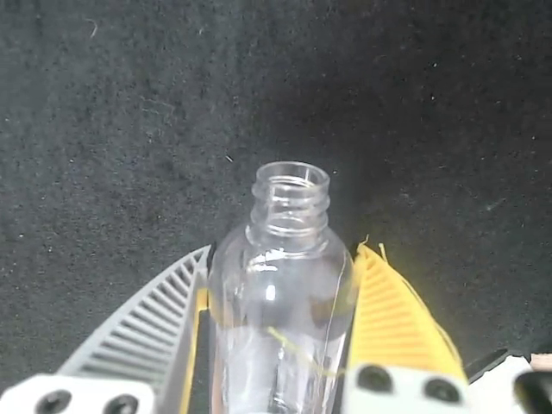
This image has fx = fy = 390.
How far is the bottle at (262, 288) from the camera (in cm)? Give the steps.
Physical span ~ 4.5 cm
Opposite edges: (209, 288), (356, 288)
Span in pixels = 356 - 209 = 147 px
Depth = focal length * physical span / span in pixels = 390 * 4.5 / 147 = 11.9 cm
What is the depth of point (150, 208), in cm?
17.4
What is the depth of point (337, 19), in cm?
14.2
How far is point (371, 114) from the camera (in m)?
0.158
